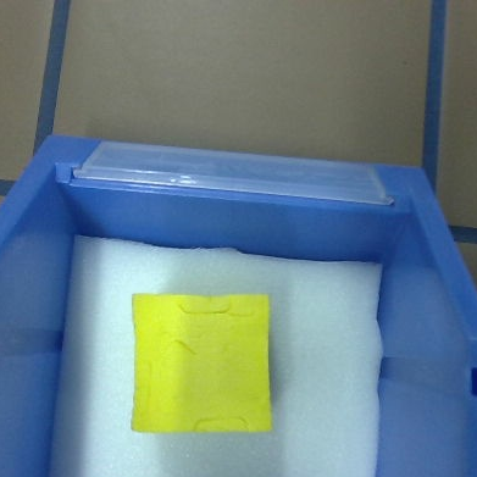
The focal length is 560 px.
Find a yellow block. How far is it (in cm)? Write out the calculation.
Pixel: (201, 347)
Edges: (201, 297), (201, 431)
Apparent span = 431 - 297 = 134 px
True span ≈ 5.7 cm
Distance = focal length · true span / apparent span = 560 · 5.7 / 134 = 23.8 cm
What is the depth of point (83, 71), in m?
0.348
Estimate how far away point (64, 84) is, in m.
0.347
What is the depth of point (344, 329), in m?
0.306
